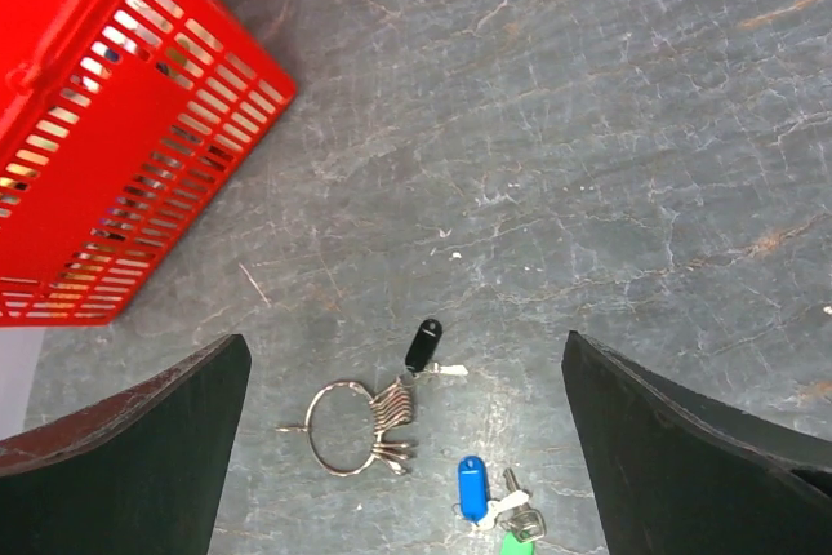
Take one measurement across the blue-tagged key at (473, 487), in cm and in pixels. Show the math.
Actual size ≈ 4.9 cm
Endpoints: (473, 456), (473, 522)
Size in pixels = 522 − 456 = 66 px
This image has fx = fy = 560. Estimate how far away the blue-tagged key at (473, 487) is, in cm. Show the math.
Distance = focal length × actual size / size in pixels = 560 × 4.9 / 66 = 41.6 cm
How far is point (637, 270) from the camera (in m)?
0.41
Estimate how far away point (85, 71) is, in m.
0.43
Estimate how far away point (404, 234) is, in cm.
51.2
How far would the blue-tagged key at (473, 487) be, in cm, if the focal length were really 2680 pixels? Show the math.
Distance = focal length × actual size / size in pixels = 2680 × 4.9 / 66 = 199.0 cm
